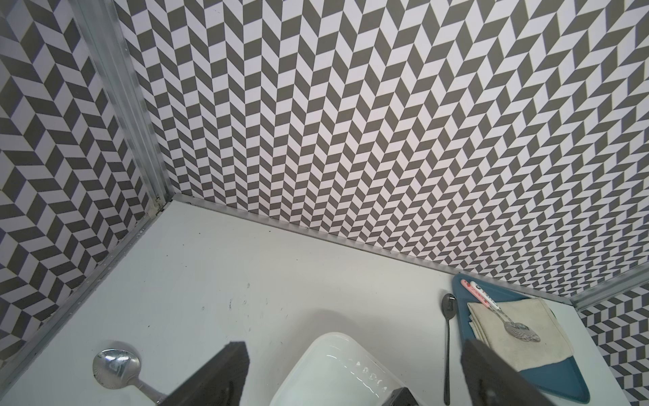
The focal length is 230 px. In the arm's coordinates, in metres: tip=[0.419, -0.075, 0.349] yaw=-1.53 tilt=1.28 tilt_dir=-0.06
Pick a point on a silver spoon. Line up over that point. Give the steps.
Silver spoon: at (116, 364)
Where the gripper would land: below the picture
Gap right in the picture ≈ -0.215 m
Gap up in the picture ≈ 0.052 m
Picture right, in the arm's axes = (cos(yaw), sin(yaw)) = (cos(-1.53), sin(-1.53)) = (0.041, -0.999)
Picture up, in the arm's axes = (-sin(yaw), cos(yaw)) = (0.999, 0.041)
Move = gap right · picture right + gap up · picture up = -0.215 · (0.041, -0.999) + 0.052 · (0.999, 0.041) = (0.043, 0.217) m
Goal = tip + move = (0.419, -0.075) + (0.043, 0.217) = (0.462, 0.142) m
Length of the move = √(0.043² + 0.217²) = 0.221 m
Lined up already (within 0.02 m)? 0.221 ≥ 0.02, so no
